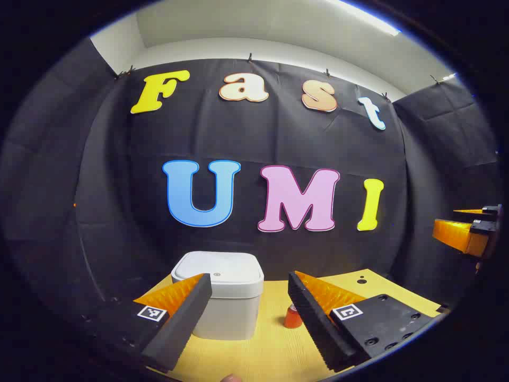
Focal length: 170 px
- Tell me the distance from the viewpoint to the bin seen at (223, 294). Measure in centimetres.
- ~31.8cm
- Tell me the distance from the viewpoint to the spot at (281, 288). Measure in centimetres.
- ~66.4cm
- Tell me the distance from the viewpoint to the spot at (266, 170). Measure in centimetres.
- ~69.5cm
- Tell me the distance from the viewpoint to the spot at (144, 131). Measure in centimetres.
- ~63.9cm
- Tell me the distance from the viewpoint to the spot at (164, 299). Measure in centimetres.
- ~8.1cm
